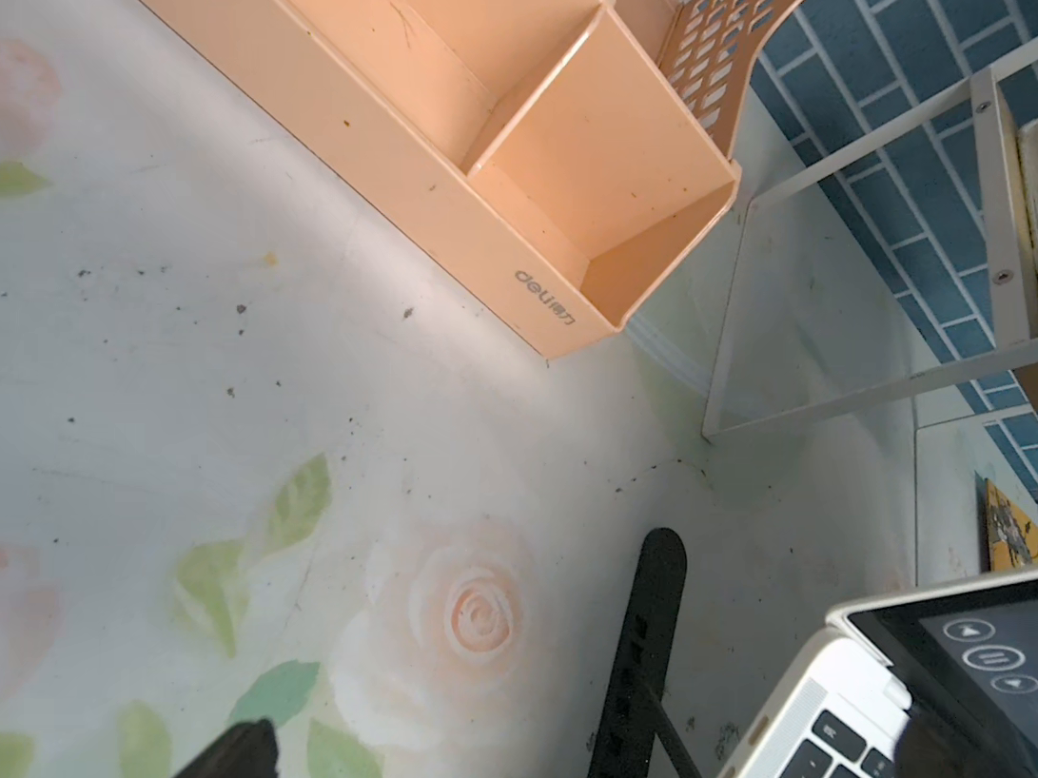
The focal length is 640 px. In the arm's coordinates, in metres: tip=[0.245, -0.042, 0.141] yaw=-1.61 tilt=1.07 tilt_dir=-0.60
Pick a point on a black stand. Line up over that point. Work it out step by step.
Black stand: at (636, 719)
Going straight down, the gripper lands at: (265, 666)
Error right in the picture ≈ 0.145 m
Error up in the picture ≈ -0.024 m
Picture right, in the arm's axes = (cos(yaw), sin(yaw)) = (cos(-1.61), sin(-1.61)) = (-0.039, -0.999)
Picture up, in the arm's axes = (-sin(yaw), cos(yaw)) = (0.999, -0.039)
Move = error right × picture right + error up × picture up = 0.145 × (-0.039, -0.999) + (-0.024) × (0.999, -0.039) = (-0.030, -0.144) m
New position = tip + move = (0.245, -0.042) + (-0.030, -0.144) = (0.215, -0.186) m
Distance to move = √((-0.030)² + (-0.144)²) = 0.147 m
Lined up to begin with (within 0.02 m)? 0.147 ≥ 0.02, so no
